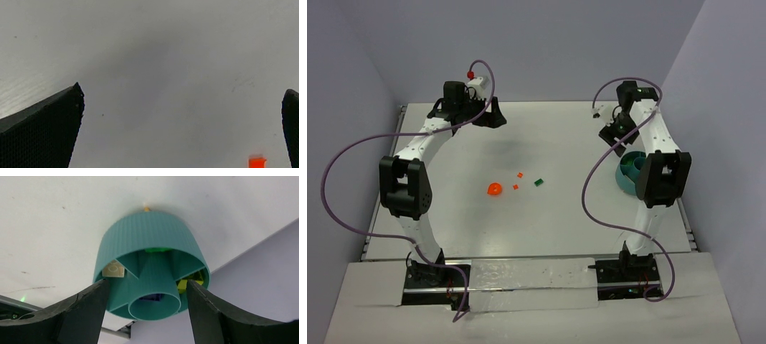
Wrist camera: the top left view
How far forward must the end effector still travel before its fingertips draw level with the orange bricks at pixel (257, 166)?
1. 5.1 centimetres
2. 21.0 centimetres
3. 10.4 centimetres
1.
Should you shift left or right to be lined up with the orange bricks at pixel (257, 166)?
1. right
2. left
1.
